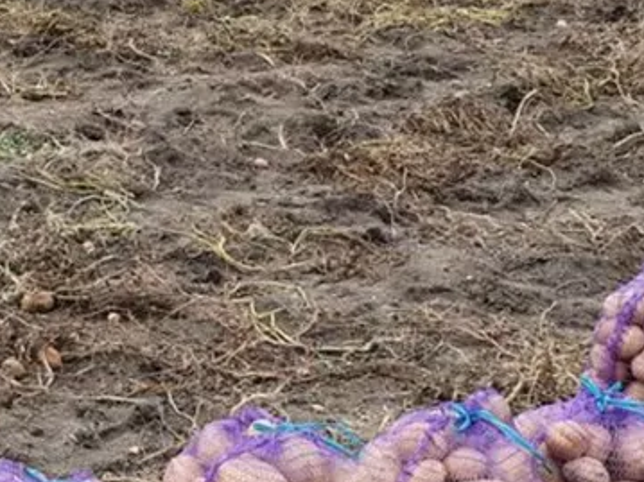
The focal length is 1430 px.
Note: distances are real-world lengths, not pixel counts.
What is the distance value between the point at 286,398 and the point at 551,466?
1.78 metres

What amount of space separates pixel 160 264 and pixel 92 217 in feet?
1.64

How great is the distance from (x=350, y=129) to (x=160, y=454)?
328 cm

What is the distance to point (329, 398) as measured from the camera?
4.64m

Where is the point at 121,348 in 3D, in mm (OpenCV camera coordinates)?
(-660, 357, 4735)

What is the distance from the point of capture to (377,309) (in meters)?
5.29

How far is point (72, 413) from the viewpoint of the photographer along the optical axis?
171 inches

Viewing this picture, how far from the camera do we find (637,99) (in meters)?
8.22

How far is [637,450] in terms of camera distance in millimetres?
2919

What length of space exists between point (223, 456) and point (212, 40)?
6334 millimetres

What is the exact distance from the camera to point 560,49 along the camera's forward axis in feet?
30.0

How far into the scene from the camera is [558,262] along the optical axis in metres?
5.85

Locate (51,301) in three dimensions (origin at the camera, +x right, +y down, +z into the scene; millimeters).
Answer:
(-939, 218, 4962)

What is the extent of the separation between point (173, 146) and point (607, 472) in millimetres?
4047

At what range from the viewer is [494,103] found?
788 centimetres

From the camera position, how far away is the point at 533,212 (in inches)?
252

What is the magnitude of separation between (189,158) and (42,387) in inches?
90.9

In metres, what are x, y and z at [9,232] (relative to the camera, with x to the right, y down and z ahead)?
(-1.22, -0.03, 5.56)
